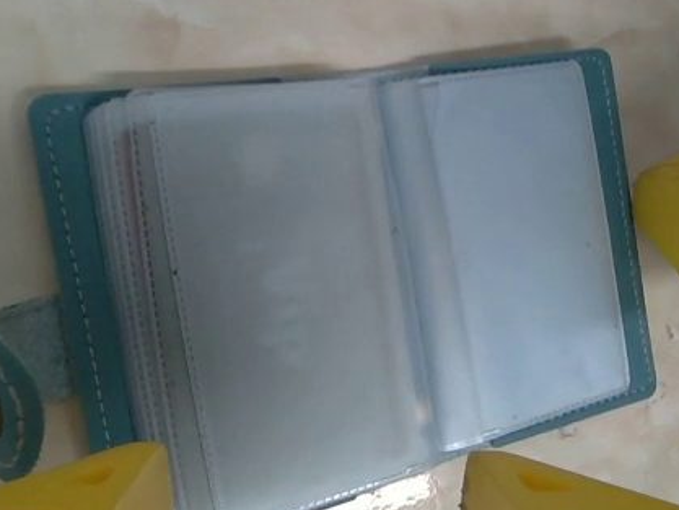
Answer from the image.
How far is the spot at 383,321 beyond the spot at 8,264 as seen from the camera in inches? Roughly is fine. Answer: roughly 1 inch
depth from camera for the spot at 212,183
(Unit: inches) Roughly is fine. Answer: roughly 5 inches
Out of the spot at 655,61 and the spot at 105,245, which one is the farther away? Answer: the spot at 655,61
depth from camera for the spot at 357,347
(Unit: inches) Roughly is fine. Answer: roughly 6 inches
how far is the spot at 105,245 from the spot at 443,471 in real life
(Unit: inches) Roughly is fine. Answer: roughly 4 inches
